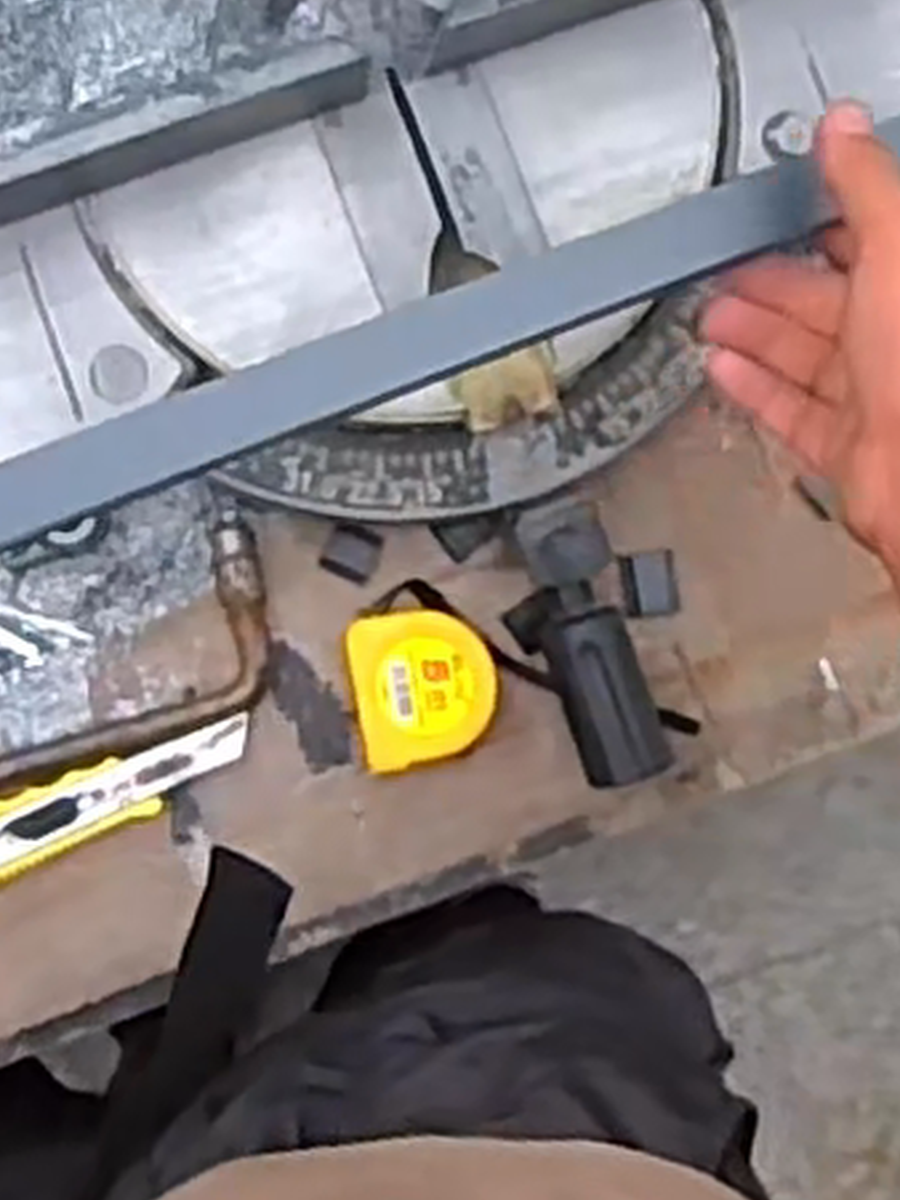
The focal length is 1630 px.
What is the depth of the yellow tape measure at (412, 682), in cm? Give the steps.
Opposite edges: (399, 607), (399, 777)
True size ≈ 7.8 cm
Size in the image = 777 − 607 = 170 px
Depth = focal length × true size ÷ size in the image = 1630 × 7.8 ÷ 170 = 74.8 cm
